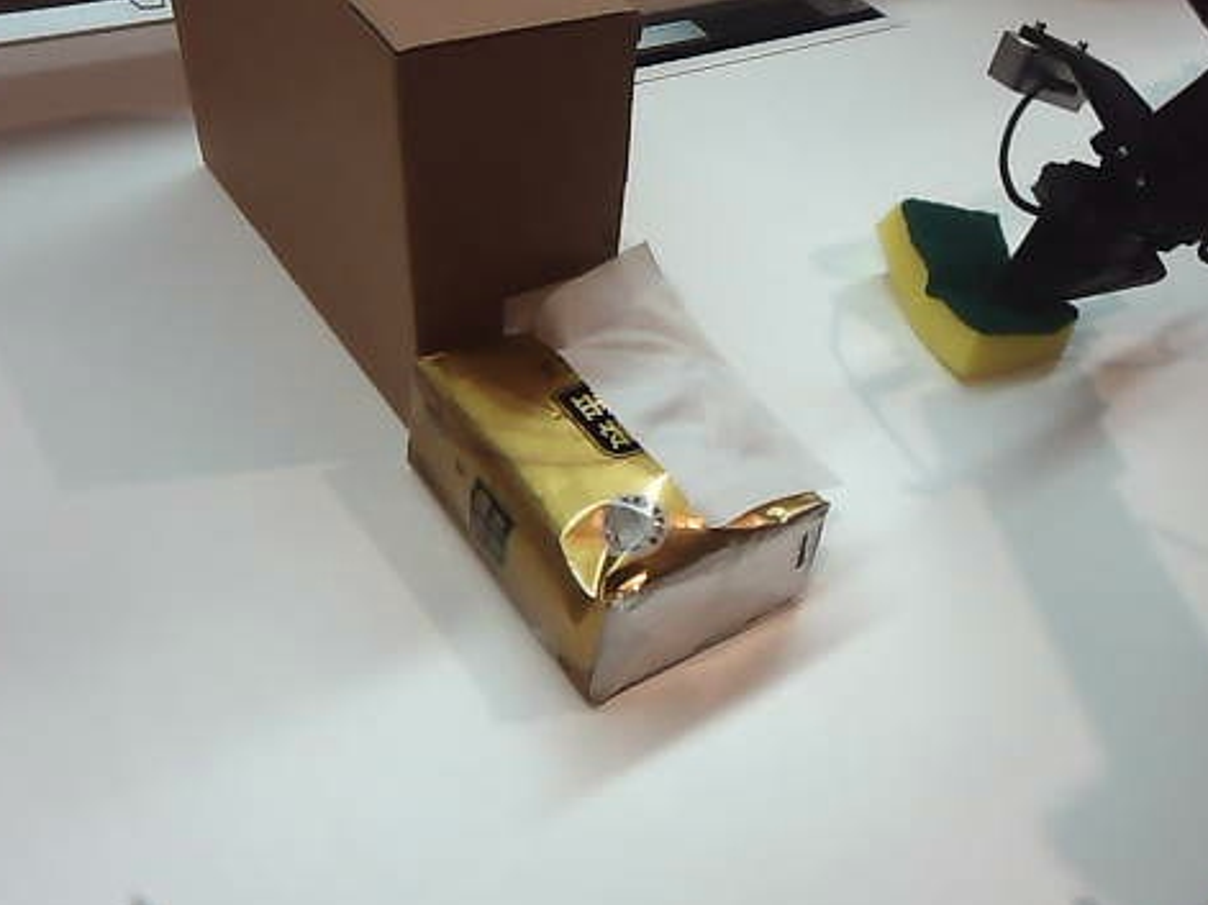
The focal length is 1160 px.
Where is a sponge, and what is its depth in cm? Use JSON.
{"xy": [947, 252], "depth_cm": 60.2}
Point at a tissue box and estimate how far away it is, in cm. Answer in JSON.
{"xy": [621, 578], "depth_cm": 37.6}
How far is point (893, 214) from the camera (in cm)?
61.6
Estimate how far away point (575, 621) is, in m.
0.39
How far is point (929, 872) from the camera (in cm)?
38.4
